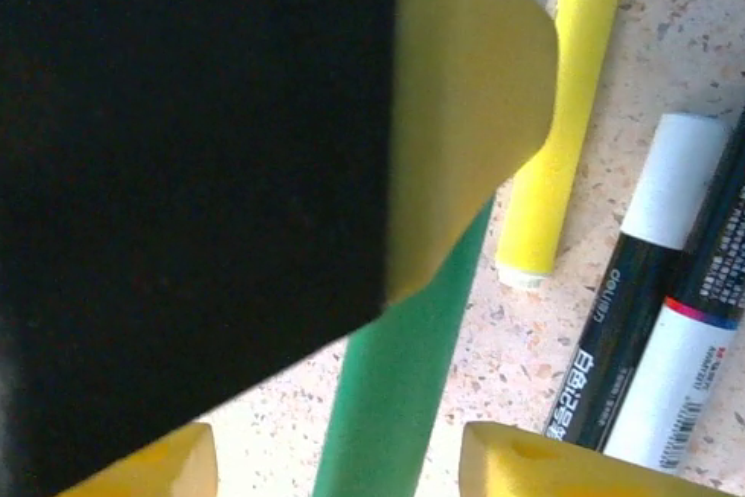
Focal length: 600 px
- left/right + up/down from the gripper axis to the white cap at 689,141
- 0.082 meters to the right; 0.030 meters up
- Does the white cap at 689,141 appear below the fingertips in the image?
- no
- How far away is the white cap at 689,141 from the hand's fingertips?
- 0.109 meters
